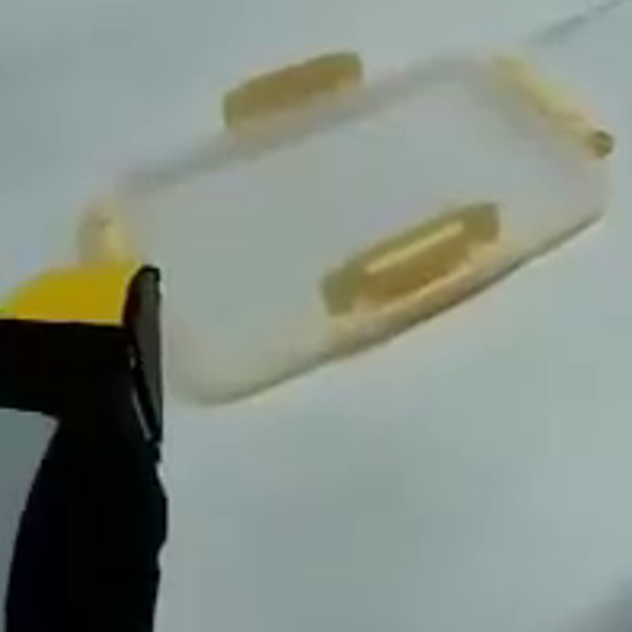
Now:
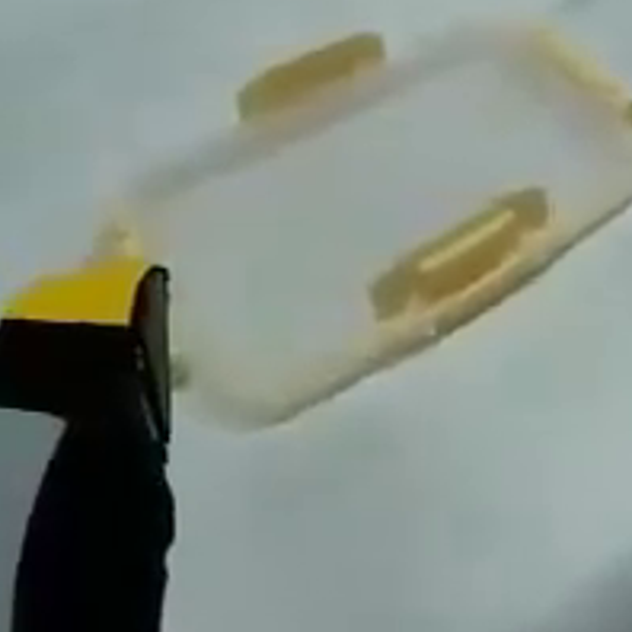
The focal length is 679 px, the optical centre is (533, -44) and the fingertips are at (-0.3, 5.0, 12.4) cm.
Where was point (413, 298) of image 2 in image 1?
[360, 297]
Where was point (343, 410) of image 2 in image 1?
[295, 396]
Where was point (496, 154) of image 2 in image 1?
[457, 171]
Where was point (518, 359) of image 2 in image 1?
[460, 362]
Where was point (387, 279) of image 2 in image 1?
[337, 277]
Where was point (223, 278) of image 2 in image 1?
[196, 269]
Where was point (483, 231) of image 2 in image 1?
[430, 239]
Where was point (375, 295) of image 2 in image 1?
[325, 291]
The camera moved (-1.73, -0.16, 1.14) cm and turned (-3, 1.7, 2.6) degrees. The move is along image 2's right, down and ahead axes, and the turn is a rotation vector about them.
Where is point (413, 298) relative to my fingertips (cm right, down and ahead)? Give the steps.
Match in image 1: (360, 297)
Lens distortion: too large to triangulate
Depth by eye: about 16.8 cm
Right of the camera: about -3.3 cm
Down from the camera: about 9.4 cm
Offset = (right, down, depth) - fingertips = (-3.3, 9.4, 16.8) - (-0.3, 5.0, 12.4) = (-3.0, 4.4, 4.4) cm
Between the fingers? no
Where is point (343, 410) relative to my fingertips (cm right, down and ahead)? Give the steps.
Match in image 1: (295, 396)
Lens distortion: too large to triangulate
Depth by eye: about 15.2 cm
Right of the camera: about -5.3 cm
Down from the camera: about 12.6 cm
Offset = (right, down, depth) - fingertips = (-5.3, 12.6, 15.2) - (-0.3, 5.0, 12.4) = (-5.0, 7.6, 2.8) cm
Between the fingers? no
